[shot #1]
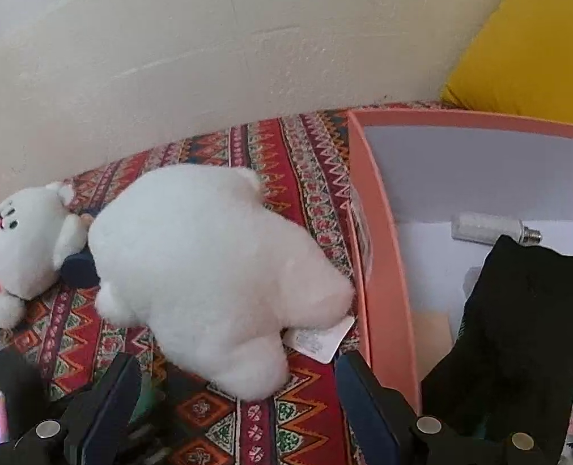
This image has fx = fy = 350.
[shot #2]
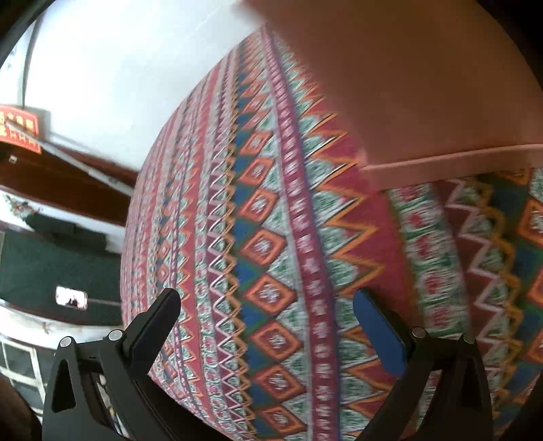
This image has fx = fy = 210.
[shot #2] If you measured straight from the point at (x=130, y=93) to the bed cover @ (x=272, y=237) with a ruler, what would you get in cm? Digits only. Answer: 80.3
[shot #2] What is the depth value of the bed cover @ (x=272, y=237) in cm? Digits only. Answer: 17.8
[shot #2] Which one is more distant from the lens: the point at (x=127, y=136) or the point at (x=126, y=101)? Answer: point at (x=127, y=136)
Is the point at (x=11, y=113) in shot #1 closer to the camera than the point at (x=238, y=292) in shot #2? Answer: Nope.
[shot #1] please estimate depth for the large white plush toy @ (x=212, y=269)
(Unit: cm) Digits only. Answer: 22.5
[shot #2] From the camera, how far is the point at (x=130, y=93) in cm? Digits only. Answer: 52.6
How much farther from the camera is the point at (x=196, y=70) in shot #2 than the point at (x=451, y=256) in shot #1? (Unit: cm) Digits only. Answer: 21.7
